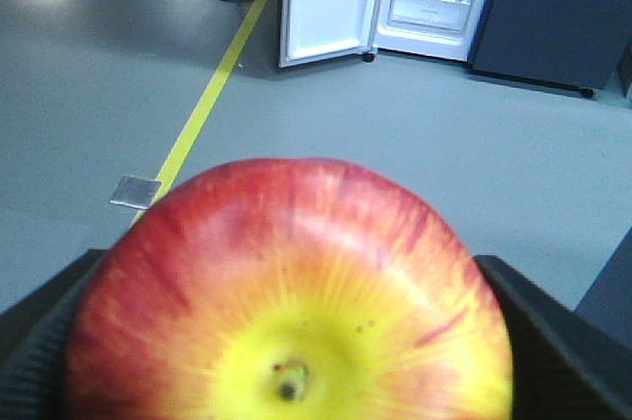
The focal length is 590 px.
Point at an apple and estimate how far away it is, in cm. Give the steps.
Pixel: (290, 306)
Endpoints: (80, 305), (497, 305)
Size in the image = 497 − 80 = 417 px
Physical size ≈ 6.5 cm
Distance = focal length × physical size / size in the image = 590 × 6.5 / 417 = 9.2 cm
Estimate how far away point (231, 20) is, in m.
2.422
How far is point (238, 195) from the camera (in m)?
0.093
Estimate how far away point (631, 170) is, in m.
1.870
